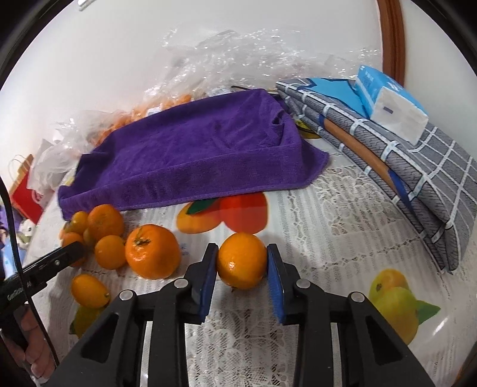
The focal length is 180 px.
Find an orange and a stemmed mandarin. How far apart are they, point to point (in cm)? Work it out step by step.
Orange: at (241, 260), depth ≈ 9.9 cm
Stemmed mandarin: at (153, 255), depth ≈ 10.7 cm
Gap across the image ≈ 5.8 cm
Depth gap = 10.7 − 9.9 = 0.8 cm
Distance = √(gap across the image² + depth gap²) = √(5.8² + 0.8²) = 5.9 cm
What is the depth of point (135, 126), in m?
0.30
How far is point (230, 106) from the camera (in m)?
0.29
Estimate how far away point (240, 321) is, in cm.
9.9
